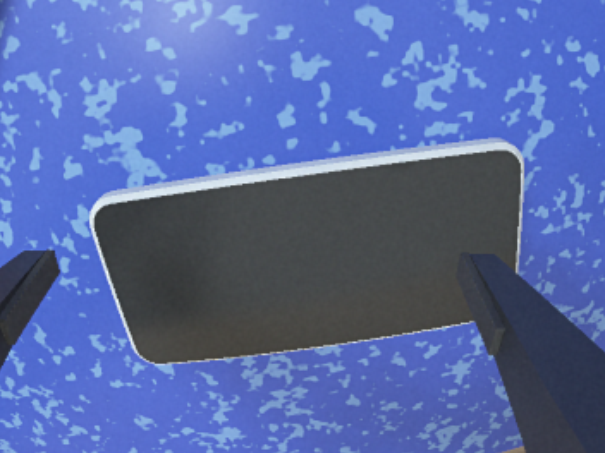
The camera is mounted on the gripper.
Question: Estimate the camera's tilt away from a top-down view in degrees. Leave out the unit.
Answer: 26

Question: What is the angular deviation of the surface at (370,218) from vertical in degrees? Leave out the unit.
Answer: 90

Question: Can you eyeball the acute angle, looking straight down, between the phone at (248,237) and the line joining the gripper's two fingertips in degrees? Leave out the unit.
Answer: 8

